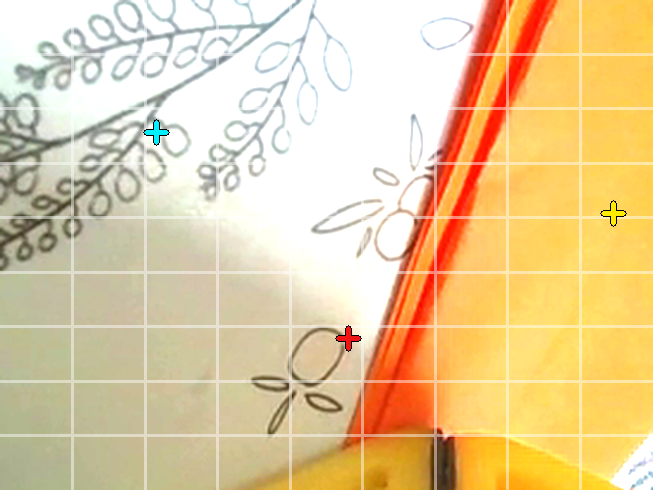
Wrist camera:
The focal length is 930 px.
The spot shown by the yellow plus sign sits 10.5 centimeters from the camera.
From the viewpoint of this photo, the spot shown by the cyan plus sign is 6.6 centimeters away.
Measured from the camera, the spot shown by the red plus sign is 8.6 centimeters away.
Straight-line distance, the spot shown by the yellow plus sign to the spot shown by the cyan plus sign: 5.9 centimeters.
